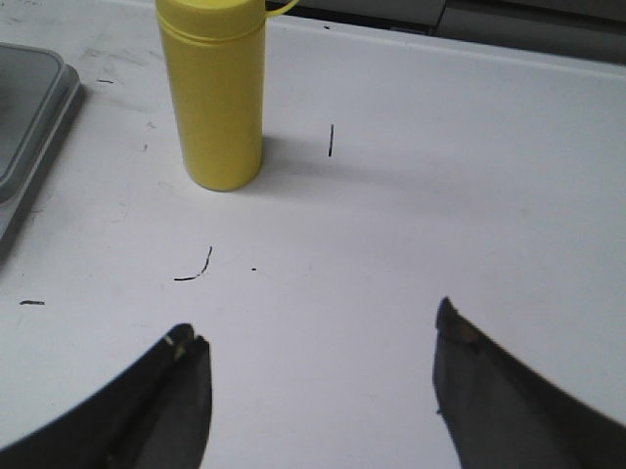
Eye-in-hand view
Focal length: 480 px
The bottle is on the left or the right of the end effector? left
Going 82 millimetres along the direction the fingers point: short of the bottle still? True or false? True
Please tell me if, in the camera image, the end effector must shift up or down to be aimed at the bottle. up
